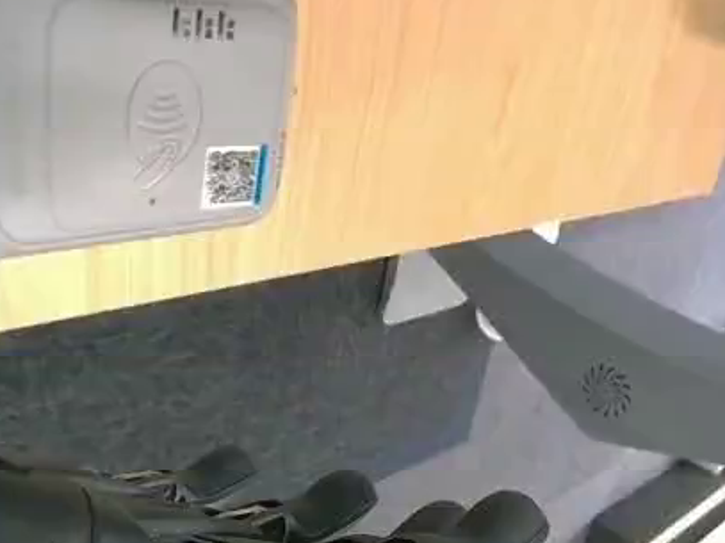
As the crow flies, the white card sensor at [86, 97] to the spot at pixel [326, 326] is 1.3 m.
As the crow flies, the spot at pixel [275, 125] to the spot at pixel [465, 283] is 1.2 m.
As the crow flies, the spot at pixel [692, 223] to the spot at pixel [583, 470] is 1.0 m.
As the crow flies, the spot at pixel [319, 415] to the spot at pixel [32, 413] is 0.6 m.
The range from the camera to the white card sensor at [86, 97] is 0.2 m.
The distance between the lens and the spot at pixel [275, 125] is 0.3 m.
Along the camera's viewing axis, the spot at pixel [465, 283] is 1.5 m out.
